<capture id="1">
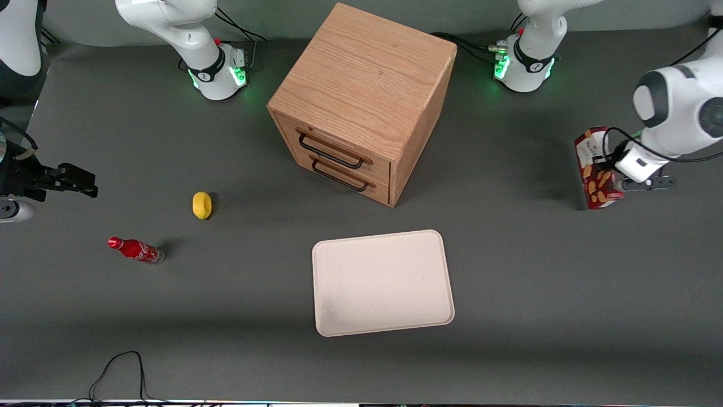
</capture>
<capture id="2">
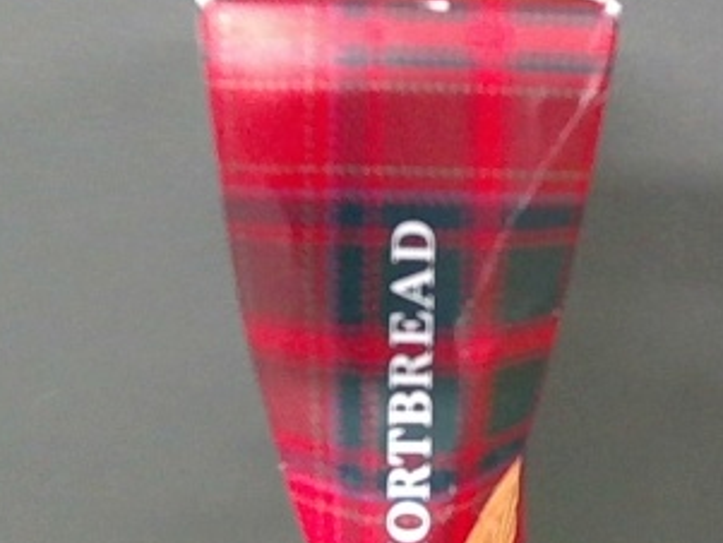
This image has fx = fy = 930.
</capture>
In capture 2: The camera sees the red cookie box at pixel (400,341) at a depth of 9.1 centimeters.
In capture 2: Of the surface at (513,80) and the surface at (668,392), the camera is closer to the surface at (513,80).
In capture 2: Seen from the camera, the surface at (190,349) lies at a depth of 29.4 centimeters.
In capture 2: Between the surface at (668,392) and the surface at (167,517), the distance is 16.8 centimeters.
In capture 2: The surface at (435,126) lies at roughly 8.6 centimeters from the camera.
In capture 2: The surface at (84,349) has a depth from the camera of 29.9 centimeters.
